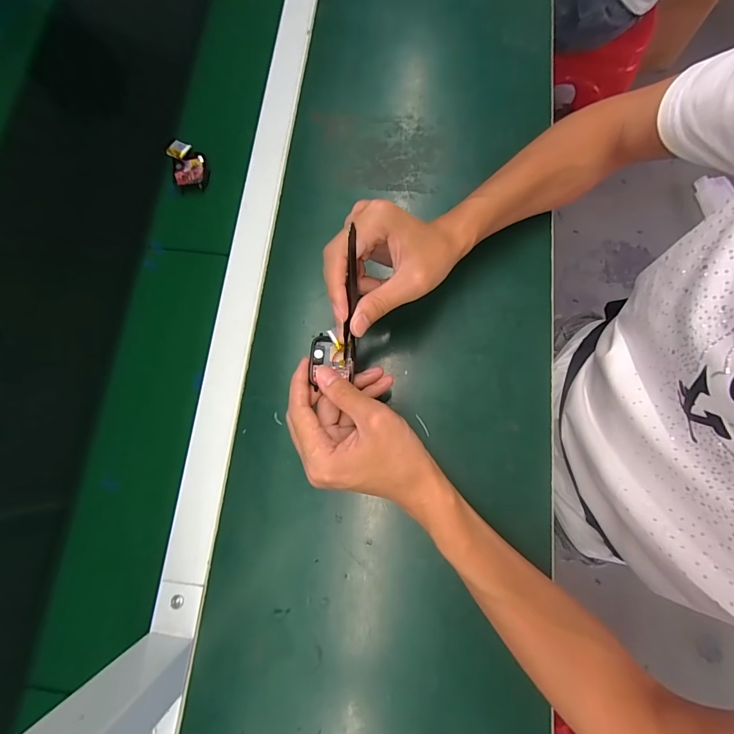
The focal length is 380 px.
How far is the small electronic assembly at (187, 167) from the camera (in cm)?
43.1
